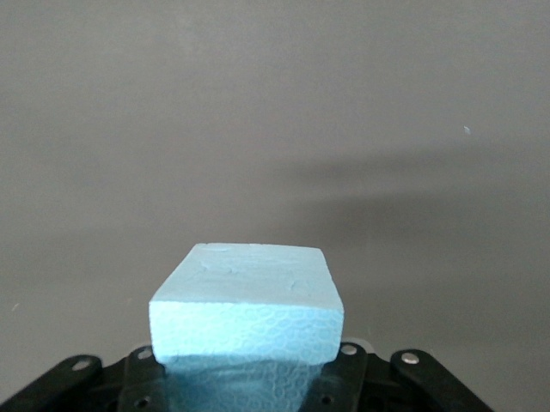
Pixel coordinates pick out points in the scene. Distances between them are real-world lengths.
Distance from point (x=223, y=315) to point (x=229, y=259)? Use a full sentence.
Answer: The distance from point (x=229, y=259) to point (x=223, y=315) is 0.038 meters.
How far away does point (x=535, y=364) sit from the point where this was shot? Use a full sentence.
Answer: Measured from the camera, point (x=535, y=364) is 0.544 meters away.
Give the pixel coordinates of a cube.
Answer: (x=247, y=306)
